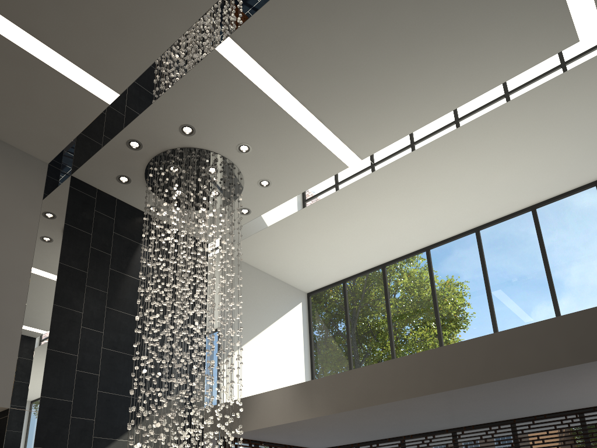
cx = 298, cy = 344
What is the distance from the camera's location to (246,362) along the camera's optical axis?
830 centimetres

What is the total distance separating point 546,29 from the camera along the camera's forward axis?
191 inches

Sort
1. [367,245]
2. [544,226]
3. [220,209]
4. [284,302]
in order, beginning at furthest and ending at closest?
1. [284,302]
2. [367,245]
3. [544,226]
4. [220,209]

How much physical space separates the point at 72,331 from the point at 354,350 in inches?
191

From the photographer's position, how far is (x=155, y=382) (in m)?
5.56

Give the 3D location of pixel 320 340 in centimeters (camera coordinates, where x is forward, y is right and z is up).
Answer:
(968, 43, 9)

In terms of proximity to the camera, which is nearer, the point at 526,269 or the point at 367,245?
the point at 526,269

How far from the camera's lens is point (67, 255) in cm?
624

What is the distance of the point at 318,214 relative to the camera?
7623 mm

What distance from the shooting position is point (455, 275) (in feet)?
26.8

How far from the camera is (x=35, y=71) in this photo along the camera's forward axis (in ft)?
16.7

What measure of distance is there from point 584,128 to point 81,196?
6.39 meters

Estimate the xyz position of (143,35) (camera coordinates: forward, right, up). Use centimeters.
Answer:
(475, -147, 293)

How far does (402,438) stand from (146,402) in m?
4.34

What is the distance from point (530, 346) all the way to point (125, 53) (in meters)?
4.89

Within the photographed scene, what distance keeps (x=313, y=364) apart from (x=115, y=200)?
14.9 ft

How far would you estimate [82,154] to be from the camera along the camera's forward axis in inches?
245

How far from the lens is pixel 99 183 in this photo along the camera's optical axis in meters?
6.74

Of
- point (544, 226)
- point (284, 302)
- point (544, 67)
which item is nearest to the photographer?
point (544, 67)

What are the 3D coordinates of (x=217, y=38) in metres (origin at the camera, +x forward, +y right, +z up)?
(4.82, -0.78, 2.93)

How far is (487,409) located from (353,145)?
3.70 metres

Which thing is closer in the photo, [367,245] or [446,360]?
[446,360]

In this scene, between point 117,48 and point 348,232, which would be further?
point 348,232
